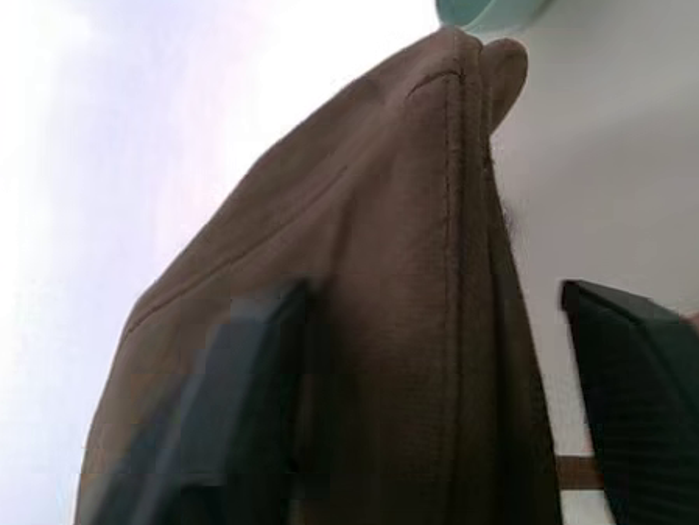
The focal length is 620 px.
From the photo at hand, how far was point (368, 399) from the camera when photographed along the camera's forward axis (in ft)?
0.289

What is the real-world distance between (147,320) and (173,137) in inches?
18.56

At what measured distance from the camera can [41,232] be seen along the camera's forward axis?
1.915ft

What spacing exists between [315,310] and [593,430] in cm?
4.7

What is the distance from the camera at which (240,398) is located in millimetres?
70

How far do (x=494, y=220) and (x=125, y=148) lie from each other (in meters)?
0.554

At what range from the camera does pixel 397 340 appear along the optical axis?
0.287 ft

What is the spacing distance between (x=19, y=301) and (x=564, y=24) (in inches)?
20.98

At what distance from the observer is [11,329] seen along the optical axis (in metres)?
0.589

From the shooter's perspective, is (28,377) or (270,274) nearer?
(270,274)

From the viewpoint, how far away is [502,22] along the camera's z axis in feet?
1.479

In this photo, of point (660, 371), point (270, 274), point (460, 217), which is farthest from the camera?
point (270, 274)

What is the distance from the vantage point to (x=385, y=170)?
102 millimetres

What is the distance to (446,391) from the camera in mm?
79

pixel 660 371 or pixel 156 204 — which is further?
pixel 156 204

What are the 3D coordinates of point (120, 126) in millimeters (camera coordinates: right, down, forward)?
(-214, -128, 584)

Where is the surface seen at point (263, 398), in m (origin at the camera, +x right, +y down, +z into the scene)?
(-0.010, 0.016, 0.073)

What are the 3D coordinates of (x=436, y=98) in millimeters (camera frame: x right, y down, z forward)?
(14, -26, 98)

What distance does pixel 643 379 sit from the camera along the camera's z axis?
72 millimetres

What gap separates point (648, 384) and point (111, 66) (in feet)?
1.952

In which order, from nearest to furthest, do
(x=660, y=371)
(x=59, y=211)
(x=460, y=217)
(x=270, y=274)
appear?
(x=660, y=371)
(x=460, y=217)
(x=270, y=274)
(x=59, y=211)

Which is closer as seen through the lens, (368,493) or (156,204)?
(368,493)
